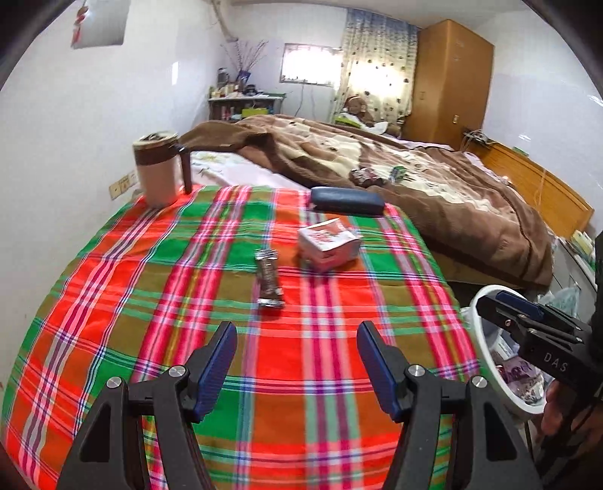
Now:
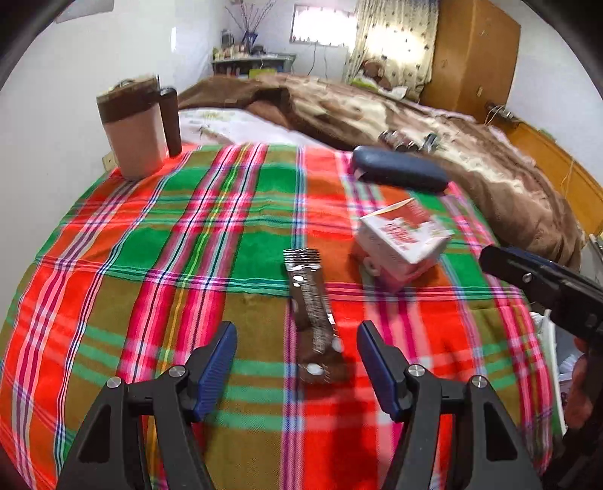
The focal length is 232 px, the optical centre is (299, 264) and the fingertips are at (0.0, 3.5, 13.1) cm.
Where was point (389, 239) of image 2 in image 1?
[312, 240]
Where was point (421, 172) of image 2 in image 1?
[362, 201]
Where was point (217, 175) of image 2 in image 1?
[217, 208]
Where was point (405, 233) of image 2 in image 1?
[325, 237]
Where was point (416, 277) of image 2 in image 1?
[334, 263]
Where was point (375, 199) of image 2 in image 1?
[320, 222]
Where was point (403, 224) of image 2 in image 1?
[326, 232]
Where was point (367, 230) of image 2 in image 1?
[301, 237]
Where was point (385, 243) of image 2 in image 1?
[310, 243]
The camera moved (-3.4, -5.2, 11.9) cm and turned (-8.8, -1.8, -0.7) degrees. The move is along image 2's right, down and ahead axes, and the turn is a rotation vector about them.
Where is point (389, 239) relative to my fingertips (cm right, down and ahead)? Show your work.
In image 1: (312, 240)
Lens distortion: small
Without the rotation = (312, 240) rotated by (8.8, 1.8, 0.7) degrees = (320, 203)
Parallax in x = 320 - 389 = -69 px
Pixels from centre = 320 - 299 = 21 px
Depth = (focal length * move right - pixels from centre * move ahead) / parallax = (232 * (-3.4) - 21 * 11.9) / (-69) = (-788.8 - 249.9) / (-69) = -1038.7 / (-69) = 15.1 cm
Right of the camera ~ 6.2 cm
Down from the camera ~ -1.7 cm
Offset = (right, down, depth) - fingertips = (6.2, -1.7, 15.1) - (0.0, 3.5, 13.1) = (6.2, -5.2, 2.0) cm
Would closing now pinch that exact spot? no
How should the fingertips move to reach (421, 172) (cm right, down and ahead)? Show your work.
In image 1: (362, 201)
Lens distortion: too large to triangulate
Estimated depth ~ 25.5 cm
Right of the camera ~ 16.1 cm
Down from the camera ~ -12.1 cm
Offset = (right, down, depth) - fingertips = (16.1, -12.1, 25.5) - (0.0, 3.5, 13.1) = (16.1, -15.6, 12.4) cm
Would closing now pinch that exact spot? no
